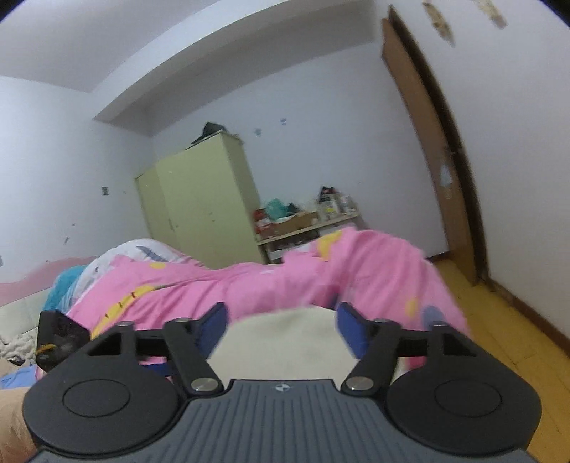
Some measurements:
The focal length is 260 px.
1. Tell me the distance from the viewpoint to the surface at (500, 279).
It's about 1.14 m away.
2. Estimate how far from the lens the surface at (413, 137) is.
I'd say 1.86 m.
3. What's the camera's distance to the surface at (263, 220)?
Looks like 2.27 m.
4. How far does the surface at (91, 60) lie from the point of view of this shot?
The depth is 1.46 m.
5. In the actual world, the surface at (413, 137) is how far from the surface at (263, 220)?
Estimated: 1.44 m.
